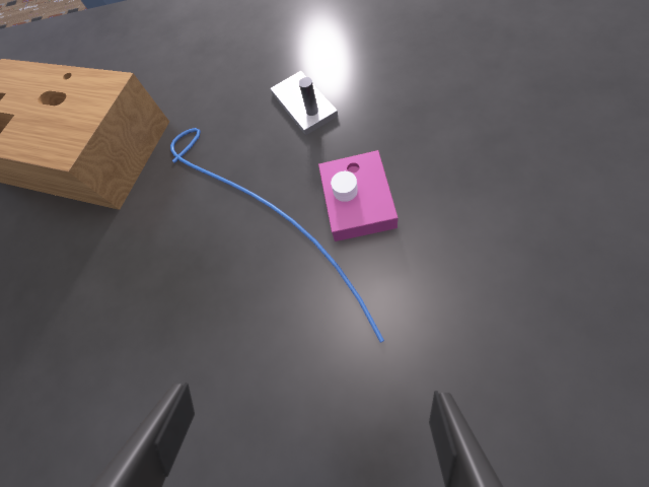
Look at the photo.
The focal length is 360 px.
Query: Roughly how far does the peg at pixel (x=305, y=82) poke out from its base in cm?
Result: About 4 centimeters.
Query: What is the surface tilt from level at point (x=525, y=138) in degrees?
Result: About 0°.
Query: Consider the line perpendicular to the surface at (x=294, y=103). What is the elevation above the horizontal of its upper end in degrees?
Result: About 90°.
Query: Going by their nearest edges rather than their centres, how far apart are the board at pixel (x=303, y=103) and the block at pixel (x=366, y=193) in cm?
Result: About 6 centimeters.
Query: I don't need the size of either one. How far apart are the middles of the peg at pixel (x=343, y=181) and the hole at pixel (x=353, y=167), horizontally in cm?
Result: About 3 centimeters.
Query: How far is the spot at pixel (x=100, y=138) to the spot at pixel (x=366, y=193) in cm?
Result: About 29 centimeters.
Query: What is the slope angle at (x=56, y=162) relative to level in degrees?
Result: About 1°.
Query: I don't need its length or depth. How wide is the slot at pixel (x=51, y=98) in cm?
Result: About 2 centimeters.
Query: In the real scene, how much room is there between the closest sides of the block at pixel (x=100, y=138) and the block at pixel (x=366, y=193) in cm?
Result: About 23 centimeters.
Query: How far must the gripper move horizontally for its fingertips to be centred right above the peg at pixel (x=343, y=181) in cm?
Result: About 20 centimeters.
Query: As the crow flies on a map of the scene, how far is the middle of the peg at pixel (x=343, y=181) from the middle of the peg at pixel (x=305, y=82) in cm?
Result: About 13 centimeters.
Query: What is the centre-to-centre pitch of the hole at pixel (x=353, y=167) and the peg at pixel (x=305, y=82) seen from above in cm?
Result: About 11 centimeters.
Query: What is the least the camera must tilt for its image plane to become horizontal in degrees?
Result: About 26°.
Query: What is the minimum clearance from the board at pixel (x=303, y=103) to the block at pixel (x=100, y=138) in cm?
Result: About 14 centimeters.
